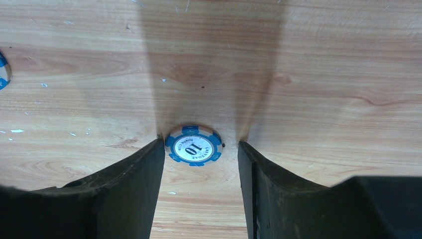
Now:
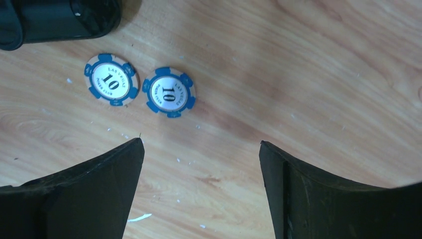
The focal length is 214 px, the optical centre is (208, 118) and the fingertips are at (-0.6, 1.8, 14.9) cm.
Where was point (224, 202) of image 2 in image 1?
[169, 163]
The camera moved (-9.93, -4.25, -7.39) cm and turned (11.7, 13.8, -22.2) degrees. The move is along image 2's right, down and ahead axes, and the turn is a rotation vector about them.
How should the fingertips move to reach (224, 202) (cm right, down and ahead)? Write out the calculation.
Match in image 1: (169, 163)
Lens distortion: small
Corrected for the turn = (169, 163) rotated by (-11.7, -13.8, 22.2) degrees = (83, 184)
Disparity in x = 83 - 224 = -141 px
Pixels from centre = 83 - 208 = -125 px
Depth = (focal length * move right - pixels from centre * move ahead) / disparity = (214 * (-9.93) - (-125) * (-7.39)) / (-141) = (-2125.02 - 923.75) / (-141) = -3048.77 / (-141) = 21.6 cm
Right of the camera: about 1.5 cm
Down from the camera: about 8.6 cm
From the fingertips = (right, down, depth) - fingertips = (1.5, 8.6, 21.6) - (-0.6, 1.8, 14.9) = (2.1, 6.8, 6.7) cm
Between the fingers? no
